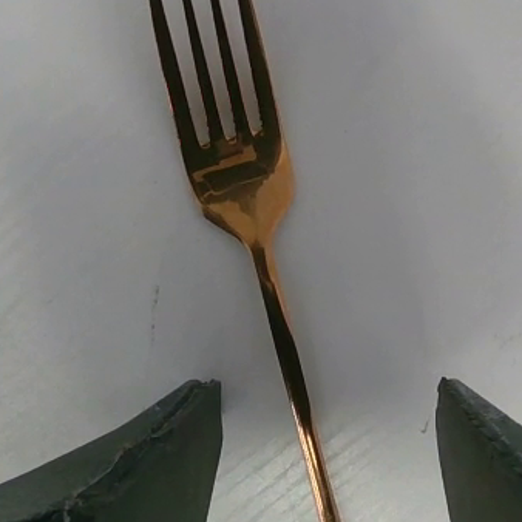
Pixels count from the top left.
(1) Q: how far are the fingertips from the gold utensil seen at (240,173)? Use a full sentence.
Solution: The Euclidean distance from the gripper fingertips to the gold utensil seen at (240,173) is 2.2 in.
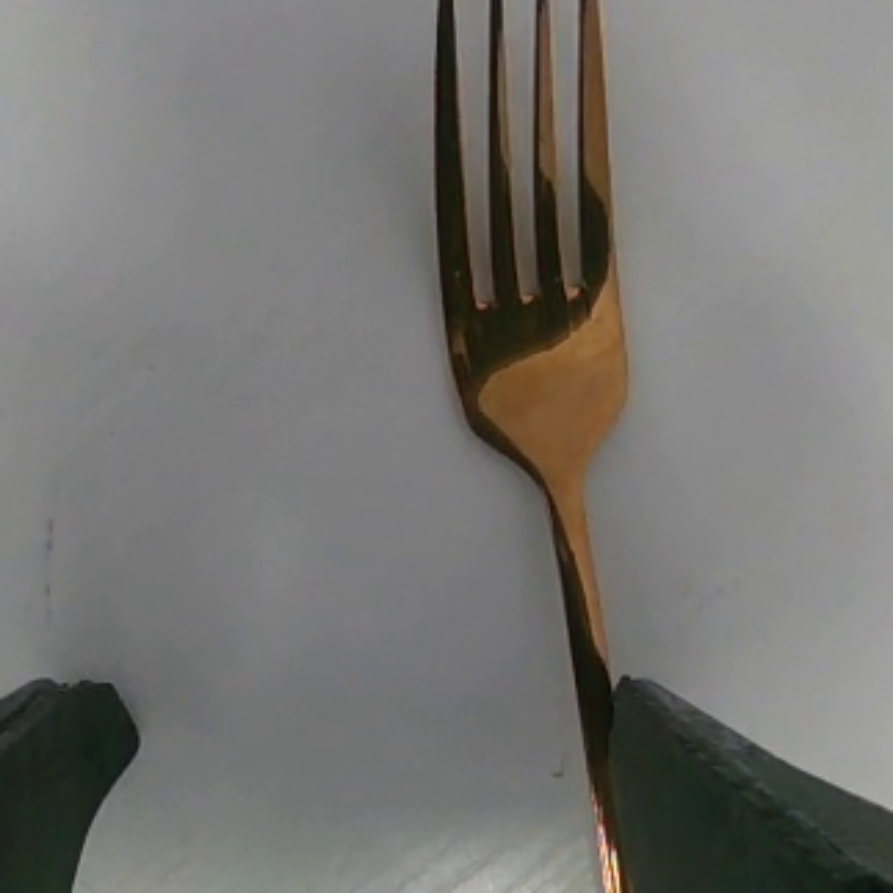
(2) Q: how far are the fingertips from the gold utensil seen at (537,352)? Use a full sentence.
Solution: The Euclidean distance from the gripper fingertips to the gold utensil seen at (537,352) is 2.1 in.
